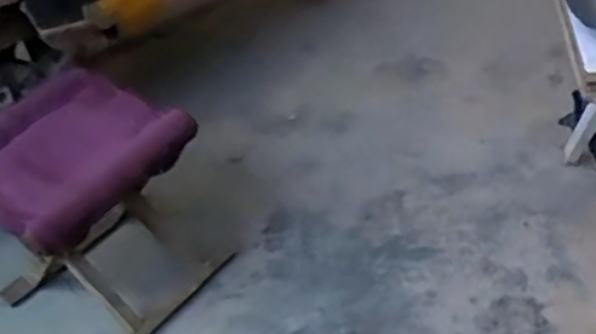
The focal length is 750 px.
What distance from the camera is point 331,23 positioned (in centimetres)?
168.8

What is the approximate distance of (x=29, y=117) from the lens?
117.5cm

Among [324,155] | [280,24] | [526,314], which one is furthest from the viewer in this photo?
[280,24]

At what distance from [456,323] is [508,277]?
0.412ft

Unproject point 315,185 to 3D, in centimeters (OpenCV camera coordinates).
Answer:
(3.2, 3.3, 133.2)

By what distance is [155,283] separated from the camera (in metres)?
1.229

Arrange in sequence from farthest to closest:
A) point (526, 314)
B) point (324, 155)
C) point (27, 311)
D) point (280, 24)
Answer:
point (280, 24)
point (324, 155)
point (27, 311)
point (526, 314)

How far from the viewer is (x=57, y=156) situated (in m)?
1.092

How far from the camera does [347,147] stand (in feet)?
4.632

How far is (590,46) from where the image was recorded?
660 millimetres

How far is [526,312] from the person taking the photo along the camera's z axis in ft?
3.597

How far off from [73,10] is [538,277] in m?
0.867

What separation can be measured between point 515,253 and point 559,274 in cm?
9.5

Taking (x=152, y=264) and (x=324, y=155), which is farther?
(x=324, y=155)

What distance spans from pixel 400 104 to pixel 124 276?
0.622 m

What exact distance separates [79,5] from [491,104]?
769 millimetres

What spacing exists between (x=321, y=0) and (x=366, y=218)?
2.044 ft

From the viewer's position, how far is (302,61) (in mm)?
1621

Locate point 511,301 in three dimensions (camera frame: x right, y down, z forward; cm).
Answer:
(32.5, 20.6, 111.5)

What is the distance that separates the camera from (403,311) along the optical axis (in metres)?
1.110

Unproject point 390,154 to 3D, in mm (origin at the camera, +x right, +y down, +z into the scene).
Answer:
(172, -24, 1386)

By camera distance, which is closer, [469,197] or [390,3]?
[469,197]

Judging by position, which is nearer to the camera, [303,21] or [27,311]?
[27,311]
